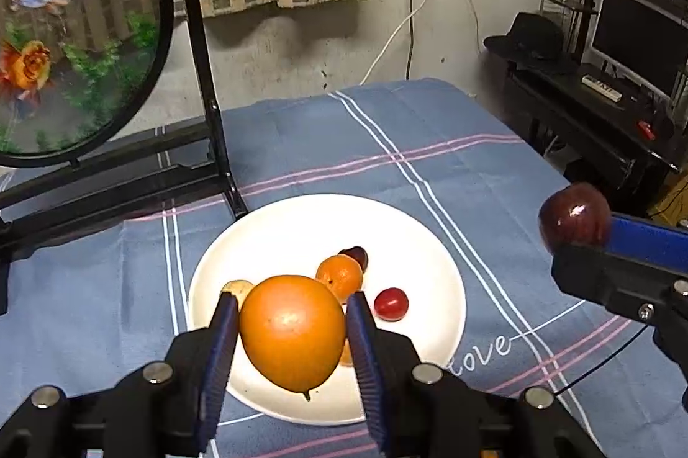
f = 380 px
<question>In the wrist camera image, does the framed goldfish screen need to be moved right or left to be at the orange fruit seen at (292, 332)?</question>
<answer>right</answer>
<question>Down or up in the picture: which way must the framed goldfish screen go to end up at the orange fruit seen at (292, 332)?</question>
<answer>down</answer>
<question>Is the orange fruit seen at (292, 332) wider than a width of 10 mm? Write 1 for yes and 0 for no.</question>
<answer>1</answer>
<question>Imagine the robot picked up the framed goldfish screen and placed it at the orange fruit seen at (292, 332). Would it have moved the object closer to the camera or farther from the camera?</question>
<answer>closer</answer>
